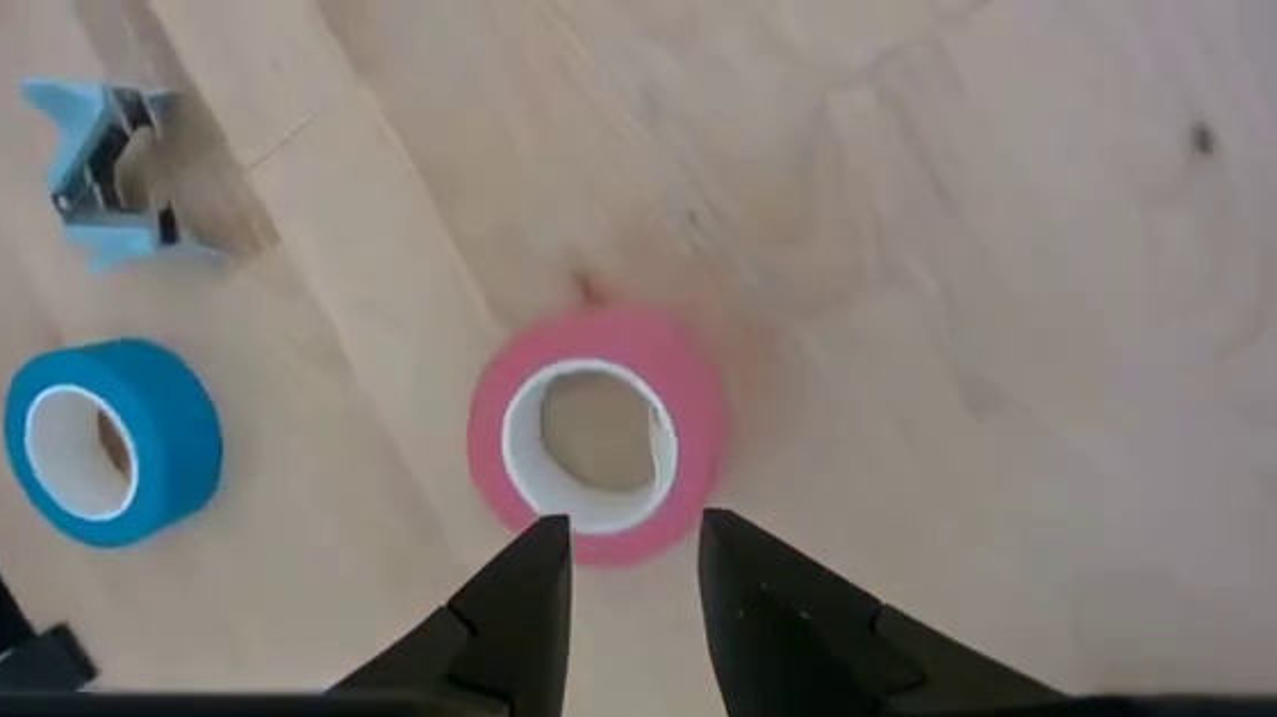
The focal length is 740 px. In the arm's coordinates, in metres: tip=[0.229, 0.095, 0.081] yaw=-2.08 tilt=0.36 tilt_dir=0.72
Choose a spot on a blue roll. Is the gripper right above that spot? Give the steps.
Blue roll: pixel (130, 385)
Spot straight below the gripper: (699, 439)
Offset right in the image ≈ -0.162 m
Offset up in the image ≈ 0.002 m
Image right, in the arm's axes = (cos(yaw), sin(yaw)) = (cos(-2.08), sin(-2.08)) = (-0.487, -0.873)
Image up, in the arm's axes = (-sin(yaw), cos(yaw)) = (0.873, -0.487)
Move = offset right × image right + offset up × image up = -0.162 × (-0.487, -0.873) + 0.002 × (0.873, -0.487) = (0.081, 0.140) m
New position = tip + move = (0.229, 0.095) + (0.081, 0.140) = (0.310, 0.235) m
Distance to move = √(0.081² + 0.140²) = 0.162 m
Lined up (within 0.02 m)? 0.162 ≥ 0.02, so no
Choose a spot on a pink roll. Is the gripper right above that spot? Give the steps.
Pink roll: pixel (620, 342)
Spot straight below the gripper: (699, 439)
Offset right in the image ≈ -0.019 m
Offset up in the image ≈ 0.020 m
Image right, in the arm's axes = (cos(yaw), sin(yaw)) = (cos(-2.08), sin(-2.08)) = (-0.487, -0.873)
Image up, in the arm's axes = (-sin(yaw), cos(yaw)) = (0.873, -0.487)
Move = offset right × image right + offset up × image up = -0.019 × (-0.487, -0.873) + 0.020 × (0.873, -0.487) = (0.027, 0.007) m
New position = tip + move = (0.229, 0.095) + (0.027, 0.007) = (0.256, 0.102) m
Distance to move = √(0.027² + 0.007²) = 0.028 m
Lined up (within 0.02 m)? 0.028 ≥ 0.02, so no
